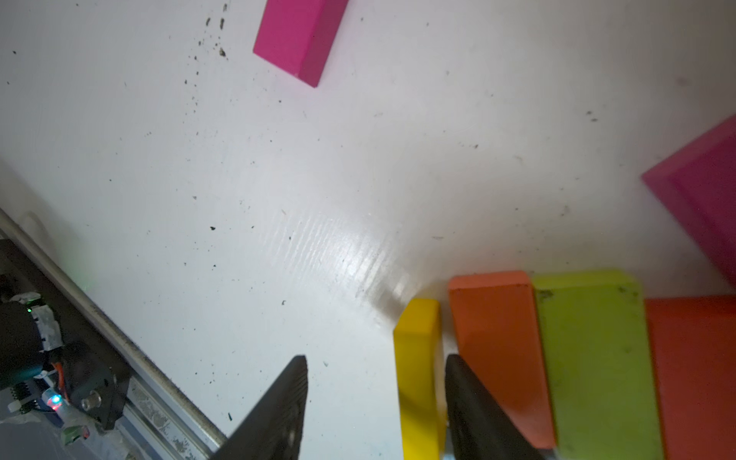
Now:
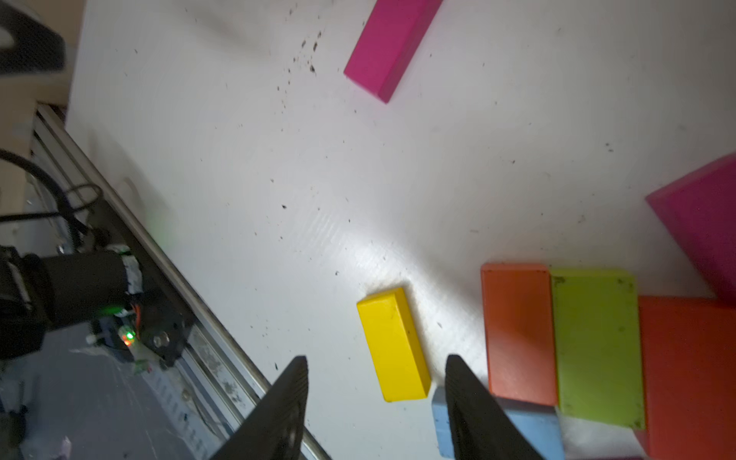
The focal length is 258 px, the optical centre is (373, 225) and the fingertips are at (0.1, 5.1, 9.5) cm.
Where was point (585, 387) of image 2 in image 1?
[589, 424]
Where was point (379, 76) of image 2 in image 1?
[297, 51]
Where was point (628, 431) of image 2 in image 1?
out of view
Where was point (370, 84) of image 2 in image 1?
[287, 63]
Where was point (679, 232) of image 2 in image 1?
[686, 215]
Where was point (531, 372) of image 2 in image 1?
[520, 411]
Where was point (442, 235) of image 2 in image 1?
[400, 247]
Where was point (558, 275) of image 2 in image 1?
[543, 288]
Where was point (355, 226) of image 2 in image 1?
[297, 244]
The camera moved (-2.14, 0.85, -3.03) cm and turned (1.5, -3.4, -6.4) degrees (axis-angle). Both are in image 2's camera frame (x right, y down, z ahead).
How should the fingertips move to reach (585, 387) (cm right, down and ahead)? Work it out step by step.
Match in image 1: (589, 424)
Lens distortion: small
Without the rotation = (589, 424) rotated by (-1.5, 3.4, 6.4) degrees = (596, 472)
Parallax in y = 472 - 387 = 85 px
Pixels from centre = 472 - 225 = 247 px
Depth = (focal length × move down - pixels from centre × move ahead) / parallax = (258 × 0.85 - 247 × (-3.03)) / 85 = (219.3 - (-748.41)) / 85 = 967.71 / 85 = 11.4 cm
Right of the camera ≈ 9.4 cm
Down from the camera ≈ 6.7 cm
From the fingertips = (right, down, depth) - fingertips = (9.4, 6.7, 11.4) - (0.1, 5.1, 9.5) = (9.3, 1.6, 1.9) cm
Between the fingers? no
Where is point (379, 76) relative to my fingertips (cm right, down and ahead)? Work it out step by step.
Match in image 1: (297, 51)
Lens distortion: small
Without the rotation = (297, 51) rotated by (-1.5, 3.4, 6.4) degrees = (333, 57)
Parallax in x = 333 - 379 = -46 px
Pixels from centre = 333 - 373 = -40 px
Depth = (focal length × move right - pixels from centre × move ahead) / parallax = (258 × (-2.14) - (-40) × (-3.03)) / (-46) = (-552.12 - 121.2) / (-46) = -673.32 / (-46) = 14.6 cm
Right of the camera ≈ 0.3 cm
Down from the camera ≈ -7.9 cm
From the fingertips = (right, down, depth) - fingertips = (0.3, -7.9, 14.6) - (0.1, 5.1, 9.5) = (0.2, -13.0, 5.1) cm
Between the fingers? no
